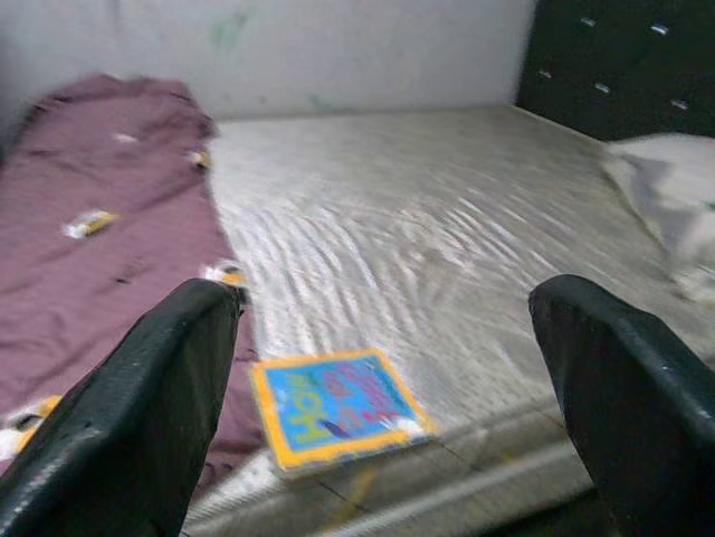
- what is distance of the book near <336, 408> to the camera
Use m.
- 0.518 m
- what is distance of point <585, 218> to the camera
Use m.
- 0.993 m
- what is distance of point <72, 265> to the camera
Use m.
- 0.730 m
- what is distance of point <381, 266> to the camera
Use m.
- 0.796 m
